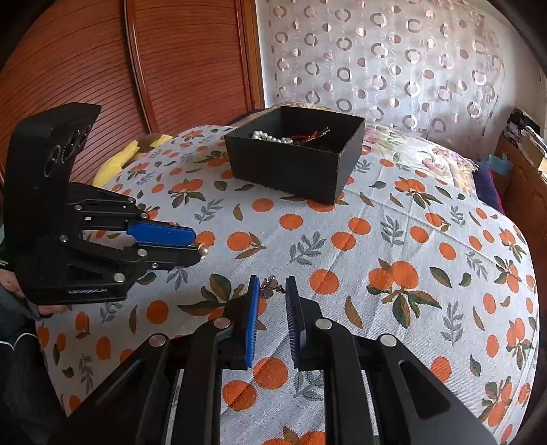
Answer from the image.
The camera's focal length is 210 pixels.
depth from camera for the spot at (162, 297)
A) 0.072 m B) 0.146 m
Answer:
B
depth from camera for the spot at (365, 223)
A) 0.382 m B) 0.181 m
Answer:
B
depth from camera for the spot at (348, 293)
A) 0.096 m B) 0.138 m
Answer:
B
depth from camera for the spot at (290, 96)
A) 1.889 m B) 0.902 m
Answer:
A
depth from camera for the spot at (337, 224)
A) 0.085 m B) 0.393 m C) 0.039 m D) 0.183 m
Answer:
D
